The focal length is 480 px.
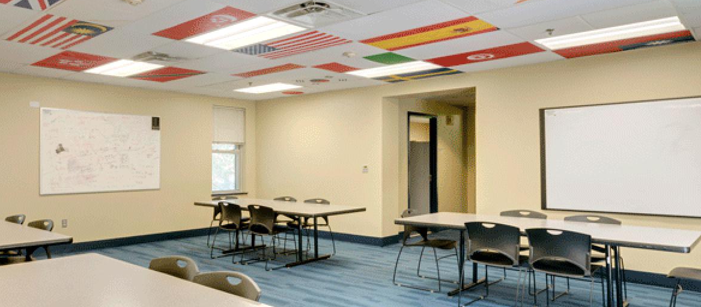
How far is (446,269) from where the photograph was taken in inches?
239

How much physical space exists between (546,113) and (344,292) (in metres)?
3.47

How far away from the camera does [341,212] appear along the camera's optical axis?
608 cm

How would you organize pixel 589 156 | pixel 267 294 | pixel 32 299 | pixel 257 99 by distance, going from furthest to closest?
pixel 257 99 > pixel 589 156 > pixel 267 294 > pixel 32 299

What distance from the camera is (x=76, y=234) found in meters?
7.08

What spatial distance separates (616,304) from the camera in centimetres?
437

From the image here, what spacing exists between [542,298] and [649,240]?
1.33 m

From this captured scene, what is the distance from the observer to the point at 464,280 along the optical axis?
5.43m

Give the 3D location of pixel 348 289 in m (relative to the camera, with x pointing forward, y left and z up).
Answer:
(5.03, 0.03, -1.45)

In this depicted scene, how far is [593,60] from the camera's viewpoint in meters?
5.89

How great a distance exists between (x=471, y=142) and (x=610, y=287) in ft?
21.8

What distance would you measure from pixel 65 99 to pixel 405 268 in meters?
5.58

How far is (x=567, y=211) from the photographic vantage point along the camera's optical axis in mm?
6041

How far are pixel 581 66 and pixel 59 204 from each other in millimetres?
7459

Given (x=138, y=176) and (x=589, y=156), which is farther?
(x=138, y=176)

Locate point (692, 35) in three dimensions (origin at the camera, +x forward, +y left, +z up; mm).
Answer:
(5018, -3410, 1171)

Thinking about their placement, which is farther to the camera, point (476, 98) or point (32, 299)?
point (476, 98)

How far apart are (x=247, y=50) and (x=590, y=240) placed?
3.89m

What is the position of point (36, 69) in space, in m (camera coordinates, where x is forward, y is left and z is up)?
(6.28, 4.24, 1.13)

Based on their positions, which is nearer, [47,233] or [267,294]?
[47,233]

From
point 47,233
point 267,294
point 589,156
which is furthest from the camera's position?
point 589,156

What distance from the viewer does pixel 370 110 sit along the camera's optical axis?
26.5 feet

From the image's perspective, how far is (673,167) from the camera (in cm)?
538
